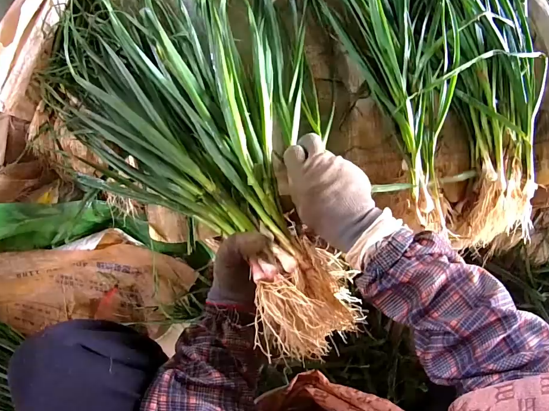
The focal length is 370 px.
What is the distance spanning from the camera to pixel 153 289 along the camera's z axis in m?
0.64

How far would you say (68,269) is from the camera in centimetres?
59.9

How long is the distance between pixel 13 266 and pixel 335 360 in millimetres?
597

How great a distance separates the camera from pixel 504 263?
24.11 inches

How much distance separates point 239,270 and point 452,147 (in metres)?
0.36

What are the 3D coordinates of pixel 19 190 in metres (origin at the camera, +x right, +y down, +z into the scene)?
(-0.468, -0.036, 0.554)

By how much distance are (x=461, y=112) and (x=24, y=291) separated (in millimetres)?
838

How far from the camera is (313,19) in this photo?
1.633 feet

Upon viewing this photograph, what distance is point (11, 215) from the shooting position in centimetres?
47.7

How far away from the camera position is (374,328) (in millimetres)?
649

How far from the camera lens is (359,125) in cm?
48.9

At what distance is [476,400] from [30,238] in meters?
0.70

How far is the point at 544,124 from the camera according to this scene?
500 mm

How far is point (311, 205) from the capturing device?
1.203ft

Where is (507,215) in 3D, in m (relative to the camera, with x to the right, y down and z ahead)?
(0.359, 0.009, 0.482)

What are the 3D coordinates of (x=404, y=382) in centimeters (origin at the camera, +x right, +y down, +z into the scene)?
(24.6, 33.0, 59.9)

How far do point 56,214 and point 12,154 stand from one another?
0.507 feet
